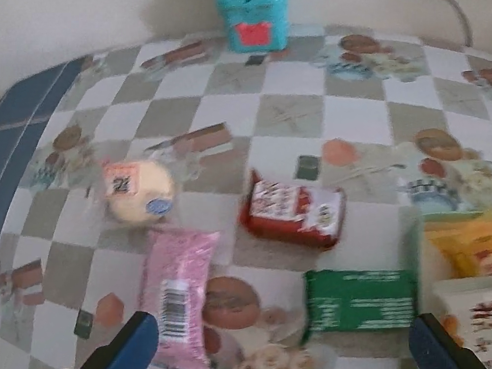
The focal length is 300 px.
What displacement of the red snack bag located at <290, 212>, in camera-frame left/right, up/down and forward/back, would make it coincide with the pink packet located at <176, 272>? 7.7 cm left, then 4.1 cm down, then 2.4 cm back.
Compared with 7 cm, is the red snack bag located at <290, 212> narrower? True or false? True.
